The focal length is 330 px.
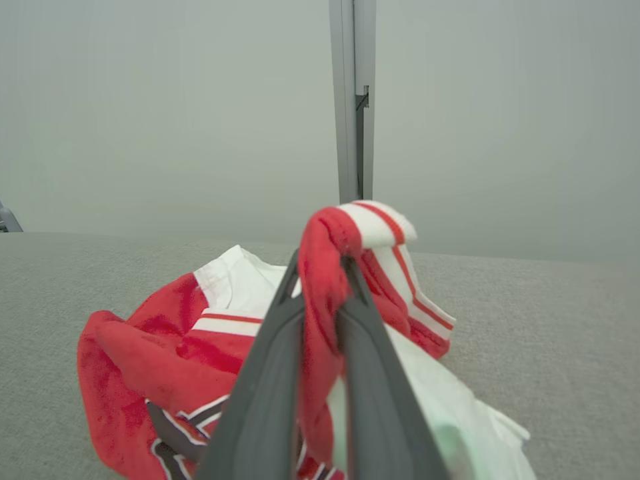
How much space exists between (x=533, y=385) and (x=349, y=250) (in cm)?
19.3

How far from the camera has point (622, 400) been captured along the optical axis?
7.55 inches

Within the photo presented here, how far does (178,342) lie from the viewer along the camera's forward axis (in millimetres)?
211

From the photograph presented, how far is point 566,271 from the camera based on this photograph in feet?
1.04

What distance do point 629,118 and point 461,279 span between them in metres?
0.40

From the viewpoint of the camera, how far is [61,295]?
322mm

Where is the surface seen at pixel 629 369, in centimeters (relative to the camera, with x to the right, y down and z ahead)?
(21.1, 8.9, 21.0)

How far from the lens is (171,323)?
0.22 metres

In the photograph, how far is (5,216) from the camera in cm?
90.3

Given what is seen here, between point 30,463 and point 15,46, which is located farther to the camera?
point 15,46

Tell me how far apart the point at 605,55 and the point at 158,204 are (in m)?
0.85

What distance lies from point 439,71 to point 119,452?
55.3 cm

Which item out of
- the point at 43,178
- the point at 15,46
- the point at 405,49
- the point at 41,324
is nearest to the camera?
the point at 41,324

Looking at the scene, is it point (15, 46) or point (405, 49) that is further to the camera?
point (15, 46)

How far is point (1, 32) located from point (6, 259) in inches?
21.15

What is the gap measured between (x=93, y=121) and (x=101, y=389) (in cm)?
68.9

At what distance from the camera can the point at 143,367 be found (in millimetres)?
174

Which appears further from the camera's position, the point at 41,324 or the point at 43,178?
the point at 43,178

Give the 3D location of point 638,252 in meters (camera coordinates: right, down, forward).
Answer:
(0.552, 0.022, 0.535)

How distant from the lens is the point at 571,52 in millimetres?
422

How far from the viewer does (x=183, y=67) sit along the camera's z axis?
0.57 metres

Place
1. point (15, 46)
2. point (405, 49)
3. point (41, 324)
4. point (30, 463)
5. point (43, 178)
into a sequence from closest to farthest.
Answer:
point (30, 463) < point (41, 324) < point (405, 49) < point (15, 46) < point (43, 178)

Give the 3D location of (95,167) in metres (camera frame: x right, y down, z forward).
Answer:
(-0.514, -0.167, 0.736)
